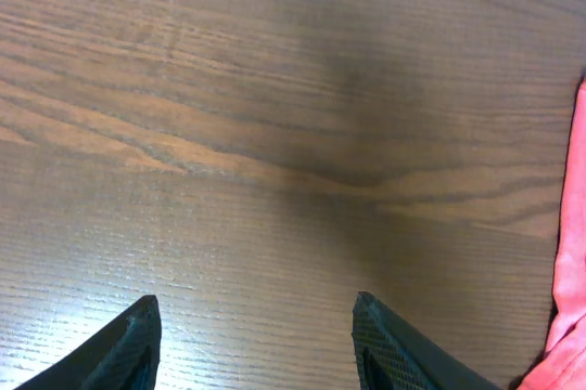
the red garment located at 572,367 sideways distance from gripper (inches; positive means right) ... 8.8
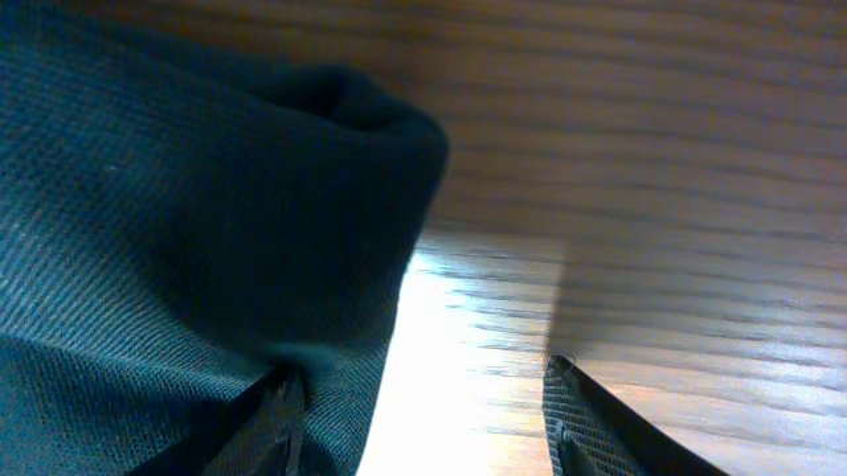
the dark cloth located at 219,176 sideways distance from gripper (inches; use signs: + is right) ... -1.3
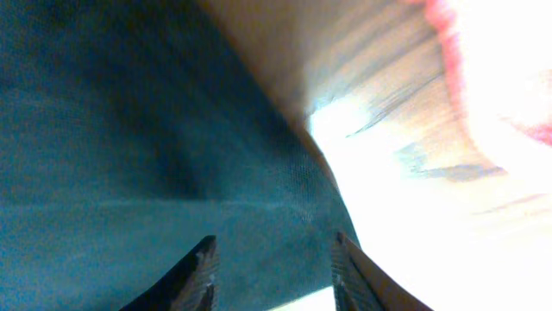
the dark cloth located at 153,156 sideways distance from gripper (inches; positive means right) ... -1.9
